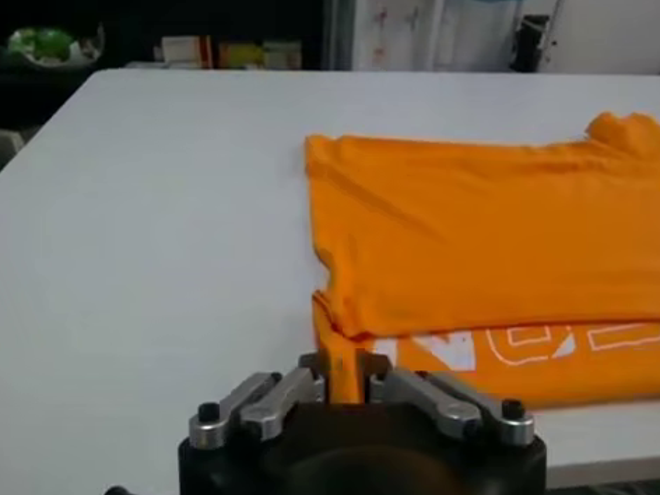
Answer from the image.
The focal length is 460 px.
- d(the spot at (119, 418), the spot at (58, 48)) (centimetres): 171.1
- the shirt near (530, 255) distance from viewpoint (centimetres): 34.6
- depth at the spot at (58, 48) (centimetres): 152.9
